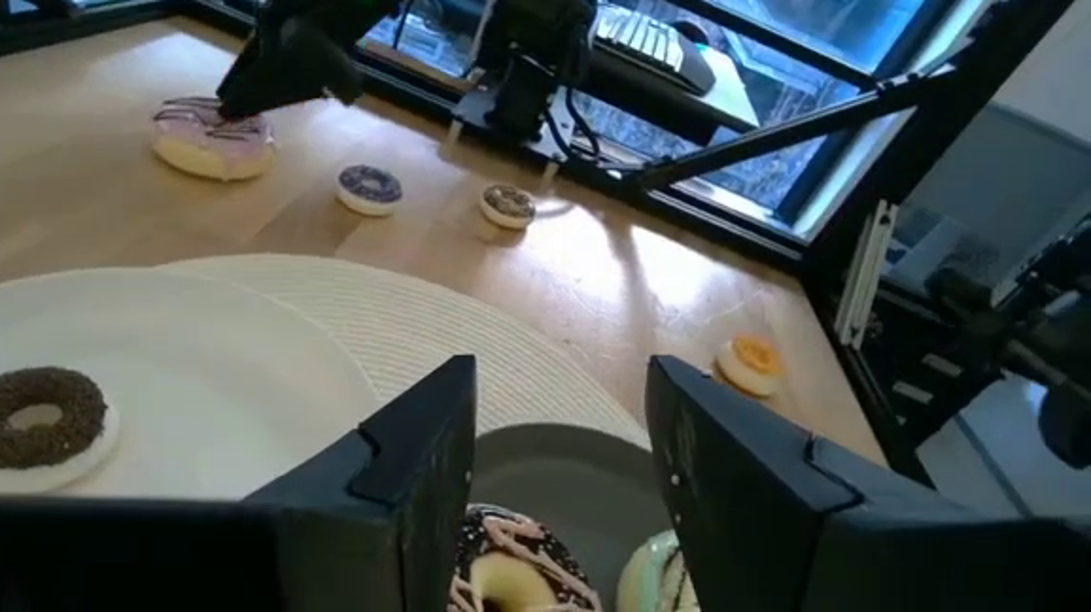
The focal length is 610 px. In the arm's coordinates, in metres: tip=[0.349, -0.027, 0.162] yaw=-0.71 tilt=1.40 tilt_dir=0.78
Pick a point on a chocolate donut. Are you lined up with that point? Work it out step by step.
Chocolate donut: at (8, 448)
Going straight down, the gripper lands: below the picture
Gap right in the picture ≈ -0.128 m
Gap up in the picture ≈ 0.060 m
Picture right, in the arm's axes = (cos(yaw), sin(yaw)) = (cos(-0.71), sin(-0.71)) = (0.758, -0.652)
Picture up, in the arm's axes = (-sin(yaw), cos(yaw)) = (0.652, 0.758)
Move = gap right × picture right + gap up × picture up = -0.128 × (0.758, -0.652) + 0.060 × (0.652, 0.758) = (-0.058, 0.129) m
New position = tip + move = (0.349, -0.027) + (-0.058, 0.129) = (0.291, 0.102) m
Distance to move = √((-0.058)² + 0.129²) = 0.141 m
Lined up (within 0.02 m)? 0.141 ≥ 0.02, so no
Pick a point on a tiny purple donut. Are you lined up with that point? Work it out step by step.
Tiny purple donut: at (365, 180)
Going straight down, the gripper lands: below the picture
Gap right in the picture ≈ -0.058 m
Gap up in the picture ≈ 0.343 m
Picture right, in the arm's axes = (cos(yaw), sin(yaw)) = (cos(-0.71), sin(-0.71)) = (0.758, -0.652)
Picture up, in the arm's axes = (-sin(yaw), cos(yaw)) = (0.652, 0.758)
Move = gap right × picture right + gap up × picture up = -0.058 × (0.758, -0.652) + 0.343 × (0.652, 0.758) = (0.180, 0.298) m
New position = tip + move = (0.349, -0.027) + (0.180, 0.298) = (0.529, 0.271) m
Distance to move = √(0.180² + 0.298²) = 0.348 m
Lined up (within 0.02 m)? 0.348 ≥ 0.02, so no
